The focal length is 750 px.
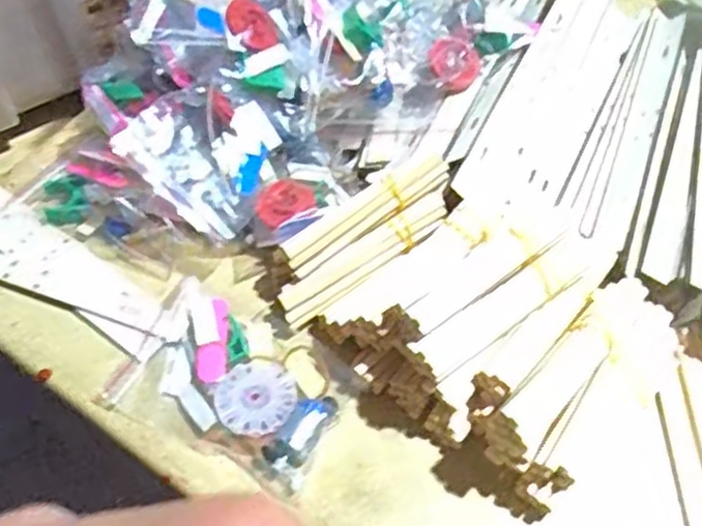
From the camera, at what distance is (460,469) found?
362mm

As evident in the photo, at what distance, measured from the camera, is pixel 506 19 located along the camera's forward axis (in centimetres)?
46.9

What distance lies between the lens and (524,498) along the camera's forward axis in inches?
13.71

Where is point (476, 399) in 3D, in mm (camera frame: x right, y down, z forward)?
(60, 65, 358)

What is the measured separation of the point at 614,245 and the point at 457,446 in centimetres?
13.4

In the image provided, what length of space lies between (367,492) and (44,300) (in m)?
0.205

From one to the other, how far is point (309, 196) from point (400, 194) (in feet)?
0.179

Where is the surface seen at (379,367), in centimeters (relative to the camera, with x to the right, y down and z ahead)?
(1.4, 5.2, 37.6)

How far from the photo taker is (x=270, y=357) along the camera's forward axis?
1.274 ft

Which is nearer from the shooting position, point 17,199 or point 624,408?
point 624,408

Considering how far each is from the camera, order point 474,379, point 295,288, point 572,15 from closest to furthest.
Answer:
point 474,379, point 295,288, point 572,15

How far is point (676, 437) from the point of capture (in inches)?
14.28

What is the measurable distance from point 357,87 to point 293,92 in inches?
1.45

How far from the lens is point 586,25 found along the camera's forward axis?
48.7cm

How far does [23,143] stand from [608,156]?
372 millimetres

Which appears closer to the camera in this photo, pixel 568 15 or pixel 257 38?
pixel 257 38

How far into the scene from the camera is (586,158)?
1.424 ft

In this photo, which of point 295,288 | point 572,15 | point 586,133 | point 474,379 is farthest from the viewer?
point 572,15

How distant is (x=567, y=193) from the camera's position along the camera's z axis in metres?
0.421

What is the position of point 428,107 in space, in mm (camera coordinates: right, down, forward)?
(47, -95, 457)

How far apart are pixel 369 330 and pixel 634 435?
0.444ft

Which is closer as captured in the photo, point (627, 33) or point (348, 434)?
point (348, 434)

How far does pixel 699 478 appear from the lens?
0.355 m
